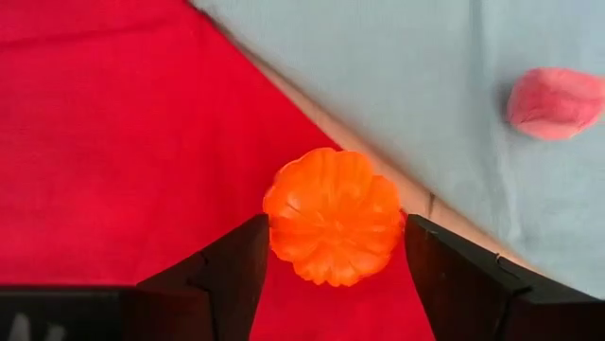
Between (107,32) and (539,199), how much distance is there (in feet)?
0.603

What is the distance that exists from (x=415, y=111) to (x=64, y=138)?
0.138m

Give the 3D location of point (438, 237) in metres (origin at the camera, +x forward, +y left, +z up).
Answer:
(0.082, -0.036, -0.017)

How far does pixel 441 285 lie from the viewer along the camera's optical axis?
7.6 centimetres

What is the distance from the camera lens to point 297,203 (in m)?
0.102

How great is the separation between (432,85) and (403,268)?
0.076 m

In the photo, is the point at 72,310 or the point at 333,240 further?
the point at 333,240

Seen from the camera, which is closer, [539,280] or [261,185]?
[539,280]

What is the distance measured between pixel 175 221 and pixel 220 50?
0.071 meters

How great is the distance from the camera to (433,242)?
0.263 ft

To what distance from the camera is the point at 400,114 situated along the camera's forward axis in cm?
12.1

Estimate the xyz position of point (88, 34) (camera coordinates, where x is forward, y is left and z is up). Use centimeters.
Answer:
(11.7, 8.4, 5.3)

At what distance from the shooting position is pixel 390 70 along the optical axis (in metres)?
0.120

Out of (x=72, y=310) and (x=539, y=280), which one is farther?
(x=539, y=280)

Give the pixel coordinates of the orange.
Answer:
(333, 217)

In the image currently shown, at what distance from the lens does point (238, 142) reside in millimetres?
123

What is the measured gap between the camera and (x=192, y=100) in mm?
121

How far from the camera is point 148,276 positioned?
4.99 inches
